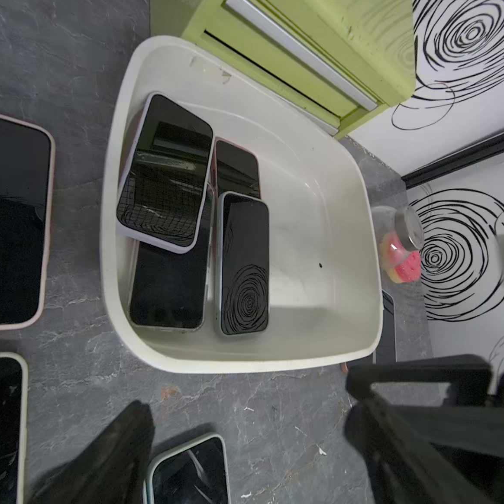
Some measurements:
Input: What is the projected distance from the fingertips to the lilac-cased phone near (163,173) along the approach direction?
Output: 0.216 m.
Input: What's the sideways correction so the jaws line up with the lilac-cased phone near (163,173)?
Output: 0.088 m to the left.
Input: What's the image-vertical offset of the lilac-cased phone near (163,173) from the gripper's line in the wrist camera?
Output: 0.021 m up.
